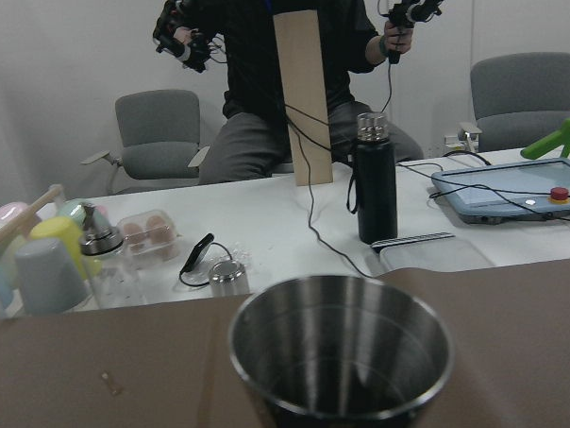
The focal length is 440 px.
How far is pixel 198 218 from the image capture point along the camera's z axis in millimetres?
966

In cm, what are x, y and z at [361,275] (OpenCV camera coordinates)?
(12.1, 9.7, 68.9)

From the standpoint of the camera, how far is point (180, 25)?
1057 mm

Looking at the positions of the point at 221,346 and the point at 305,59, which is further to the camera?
the point at 305,59

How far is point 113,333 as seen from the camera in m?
0.460

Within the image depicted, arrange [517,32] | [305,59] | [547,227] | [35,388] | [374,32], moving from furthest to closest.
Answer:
[517,32] > [374,32] > [305,59] > [547,227] > [35,388]

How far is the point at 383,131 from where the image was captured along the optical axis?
0.716m

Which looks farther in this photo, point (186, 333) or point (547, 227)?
point (547, 227)

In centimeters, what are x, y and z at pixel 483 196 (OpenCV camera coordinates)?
(38.0, -3.2, 83.4)

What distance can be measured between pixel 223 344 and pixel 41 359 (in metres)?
0.183

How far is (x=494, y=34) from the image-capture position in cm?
218.2

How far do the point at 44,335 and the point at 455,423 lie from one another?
41.1cm

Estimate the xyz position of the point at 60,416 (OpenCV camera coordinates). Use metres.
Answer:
(-0.187, 0.169, 0.367)

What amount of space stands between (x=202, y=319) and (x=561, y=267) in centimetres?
39.3

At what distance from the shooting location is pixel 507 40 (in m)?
2.191

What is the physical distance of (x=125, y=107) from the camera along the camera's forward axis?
212.7 cm

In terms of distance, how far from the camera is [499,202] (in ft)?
2.631

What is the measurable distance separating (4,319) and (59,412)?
0.194m

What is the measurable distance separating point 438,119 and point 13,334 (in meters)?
2.281

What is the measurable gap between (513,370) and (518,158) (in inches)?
32.95

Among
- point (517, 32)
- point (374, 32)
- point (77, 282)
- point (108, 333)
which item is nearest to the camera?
point (108, 333)

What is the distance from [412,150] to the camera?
49.51 inches

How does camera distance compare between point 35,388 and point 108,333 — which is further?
point 108,333
